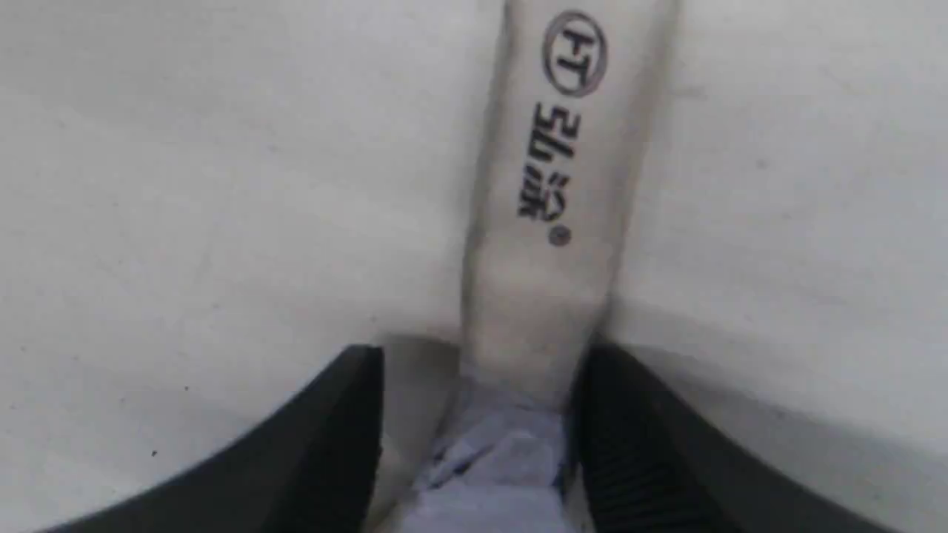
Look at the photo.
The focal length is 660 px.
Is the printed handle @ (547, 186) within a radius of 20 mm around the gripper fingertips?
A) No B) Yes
A
